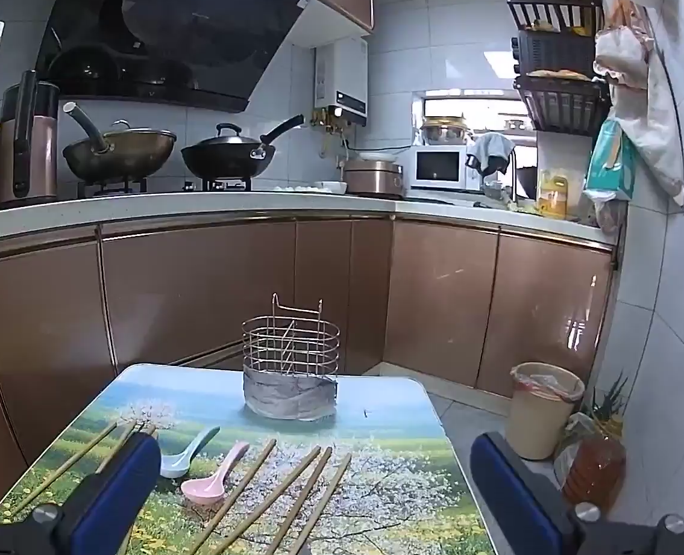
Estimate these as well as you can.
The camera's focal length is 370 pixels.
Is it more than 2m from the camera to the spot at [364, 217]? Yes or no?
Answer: No.
